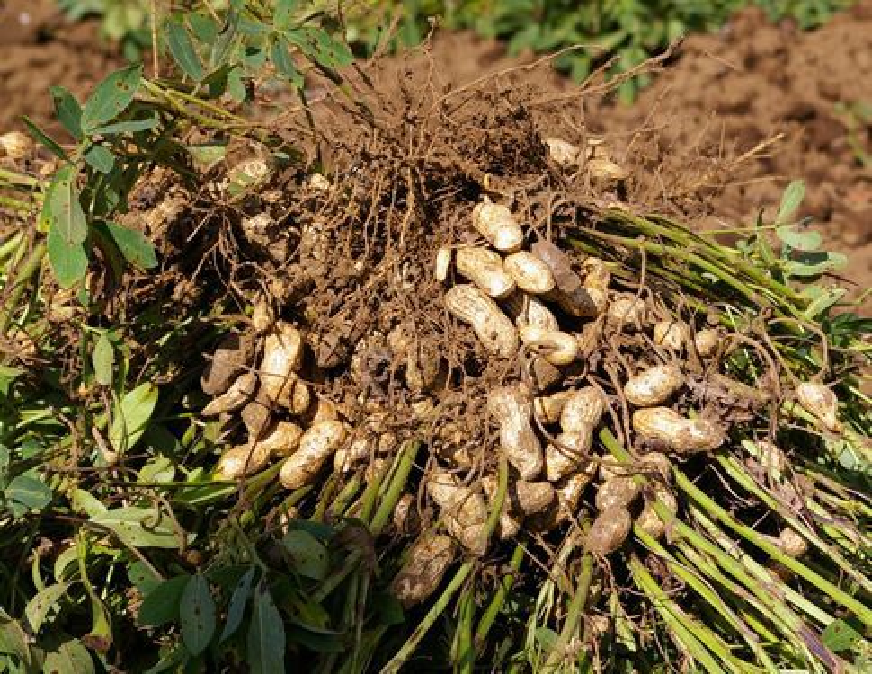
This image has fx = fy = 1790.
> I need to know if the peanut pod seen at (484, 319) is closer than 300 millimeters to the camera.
No.
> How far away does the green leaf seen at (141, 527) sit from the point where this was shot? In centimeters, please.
74.0 centimeters.
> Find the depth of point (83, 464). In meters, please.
The depth is 0.793 meters.
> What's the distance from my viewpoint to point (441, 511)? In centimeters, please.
Close to 77.7 centimeters.
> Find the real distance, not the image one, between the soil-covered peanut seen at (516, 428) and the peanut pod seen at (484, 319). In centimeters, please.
I'd say 5.3 centimeters.
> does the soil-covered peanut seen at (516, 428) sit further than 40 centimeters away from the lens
Yes.
